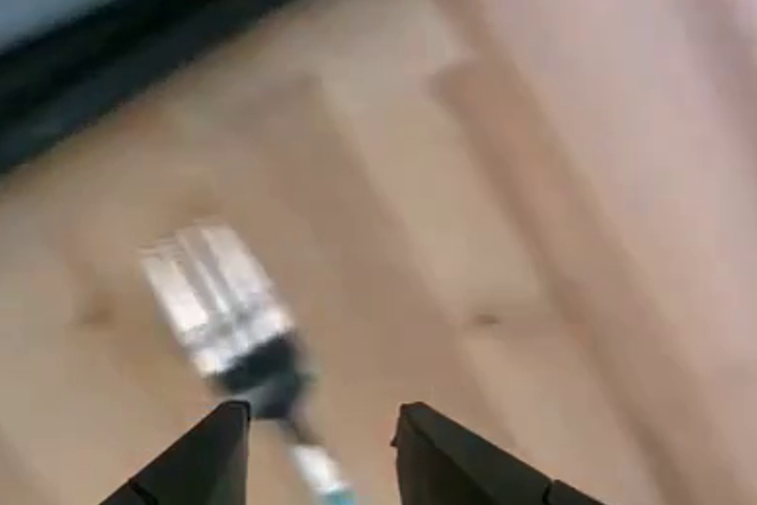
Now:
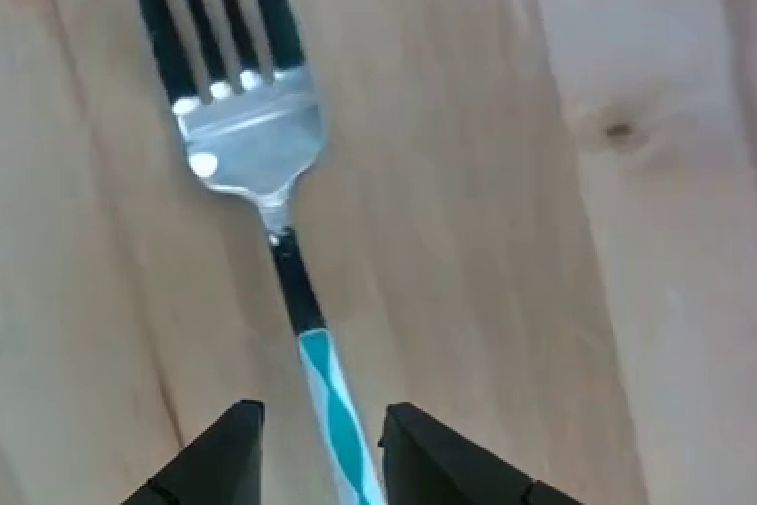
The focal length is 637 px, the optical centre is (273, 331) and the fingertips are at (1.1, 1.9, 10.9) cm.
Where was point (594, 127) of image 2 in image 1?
[467, 320]
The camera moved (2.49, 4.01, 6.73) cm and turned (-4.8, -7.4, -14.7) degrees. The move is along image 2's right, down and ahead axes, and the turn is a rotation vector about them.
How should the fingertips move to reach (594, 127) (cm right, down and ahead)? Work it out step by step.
Match in image 1: (467, 320)
Lens distortion: small
Corrected for the turn = (467, 320) rotated by (4.8, 7.4, 14.7) degrees = (564, 328)
Disparity in y = 328 - 127 = 201 px
Pixels from centre = 328 - 331 = -3 px
Depth = (focal length × move down - pixels from centre × move ahead) / disparity = (637 × 4.01 - (-3) × 6.73) / 201 = (2554.37 - (-20.19)) / 201 = 2574.56 / 201 = 12.8 cm
Right of the camera = (x - centre x) × depth / focal length = (594 - 273) × 12.8 / 637 = 6.5 cm
Down from the camera = (y - centre y) × depth / focal length = (127 - 331) × 12.8 / 637 = -4.1 cm
From the fingertips = (right, down, depth) - fingertips = (6.5, -4.1, 12.8) - (1.1, 1.9, 10.9) = (5.4, -6.0, 1.9) cm
Between the fingers? no
